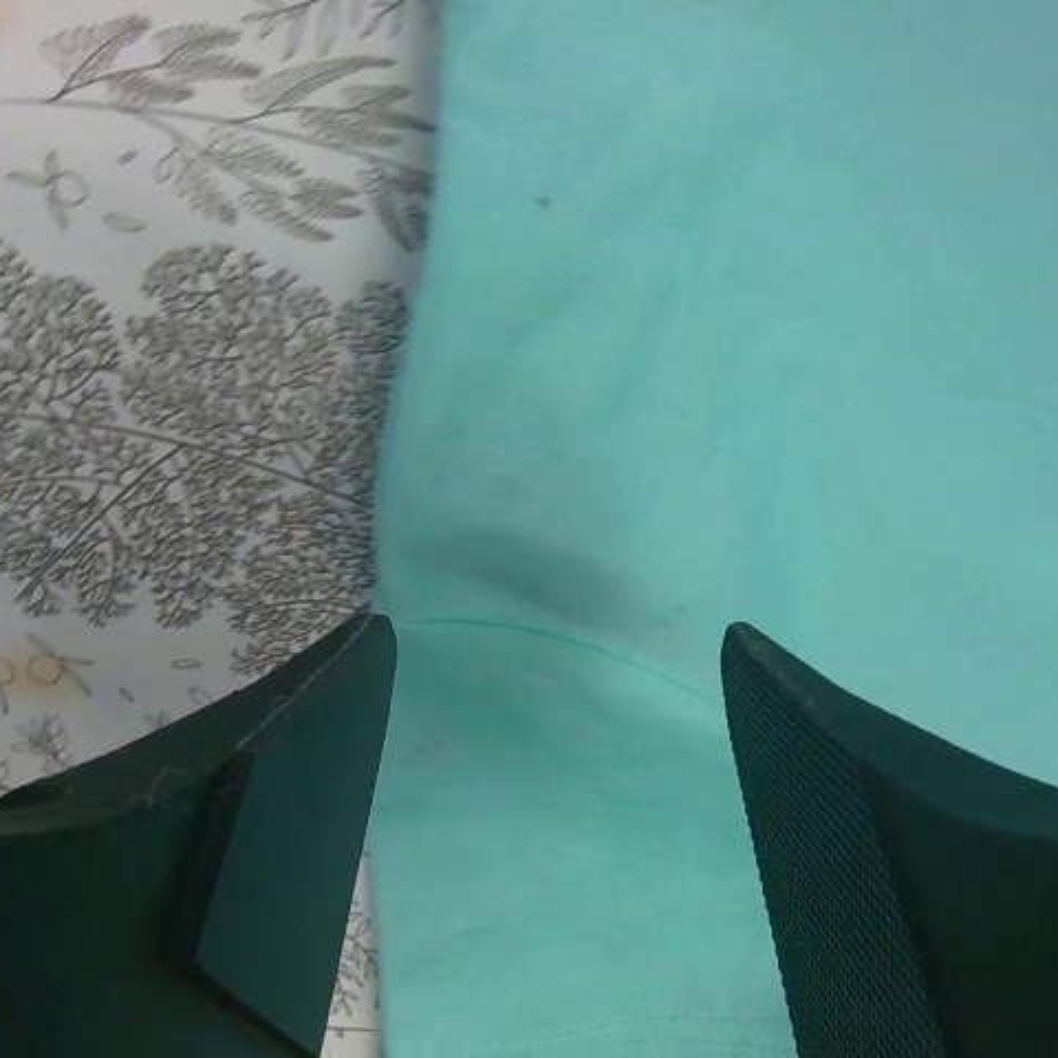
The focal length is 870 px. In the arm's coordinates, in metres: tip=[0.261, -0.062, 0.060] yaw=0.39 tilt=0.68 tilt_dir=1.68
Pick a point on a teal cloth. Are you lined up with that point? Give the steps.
Teal cloth: pixel (847, 329)
Going straight down, the gripper lands at: (506, 568)
Gap right in the picture ≈ 0.079 m
Gap up in the picture ≈ 0.053 m
Picture right, in the arm's axes = (cos(yaw), sin(yaw)) = (cos(0.39), sin(0.39)) = (0.925, 0.380)
Picture up, in the arm's axes = (-sin(yaw), cos(yaw)) = (-0.380, 0.925)
Move = gap right × picture right + gap up × picture up = 0.079 × (0.925, 0.380) + 0.053 × (-0.380, 0.925) = (0.053, 0.079) m
New position = tip + move = (0.261, -0.062) + (0.053, 0.079) = (0.314, 0.017) m
Distance to move = √(0.053² + 0.079²) = 0.095 m
Lined up (within 0.02 m)? 0.095 ≥ 0.02, so no
